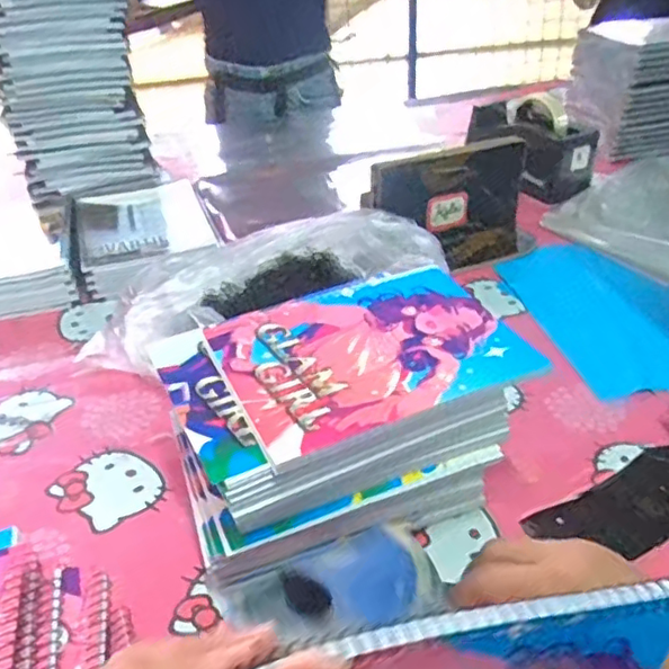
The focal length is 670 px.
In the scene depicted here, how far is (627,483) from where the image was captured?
1.680 feet

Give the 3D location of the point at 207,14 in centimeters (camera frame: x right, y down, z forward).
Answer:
(-25.1, -63.5, 132.2)

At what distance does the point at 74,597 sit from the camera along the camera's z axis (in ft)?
1.20

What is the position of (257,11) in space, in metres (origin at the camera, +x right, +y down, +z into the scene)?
(-0.148, -0.620, 1.281)

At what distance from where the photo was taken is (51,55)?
87.1 cm

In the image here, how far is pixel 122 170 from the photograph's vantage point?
97.8 cm

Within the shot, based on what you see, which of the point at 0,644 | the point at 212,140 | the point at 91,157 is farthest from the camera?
the point at 212,140

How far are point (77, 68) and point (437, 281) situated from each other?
638mm

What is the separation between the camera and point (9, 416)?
596 mm

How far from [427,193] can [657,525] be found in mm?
452

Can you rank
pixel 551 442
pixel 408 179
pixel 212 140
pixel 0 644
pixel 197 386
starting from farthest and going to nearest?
pixel 212 140, pixel 408 179, pixel 551 442, pixel 197 386, pixel 0 644

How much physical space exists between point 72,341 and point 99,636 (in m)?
0.40

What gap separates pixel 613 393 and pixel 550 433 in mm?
100

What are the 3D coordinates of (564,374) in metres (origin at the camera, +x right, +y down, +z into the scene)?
(0.215, 0.037, 0.624)

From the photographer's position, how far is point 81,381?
0.63 metres

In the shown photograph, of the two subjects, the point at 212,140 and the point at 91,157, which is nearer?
the point at 91,157

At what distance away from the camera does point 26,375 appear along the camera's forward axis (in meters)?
0.64

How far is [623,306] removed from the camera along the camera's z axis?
72.5 centimetres

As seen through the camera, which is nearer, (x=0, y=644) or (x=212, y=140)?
(x=0, y=644)

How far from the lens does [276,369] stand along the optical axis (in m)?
0.44

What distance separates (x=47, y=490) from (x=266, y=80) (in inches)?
41.05

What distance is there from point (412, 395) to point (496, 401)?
0.06m

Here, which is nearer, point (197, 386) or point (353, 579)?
point (353, 579)
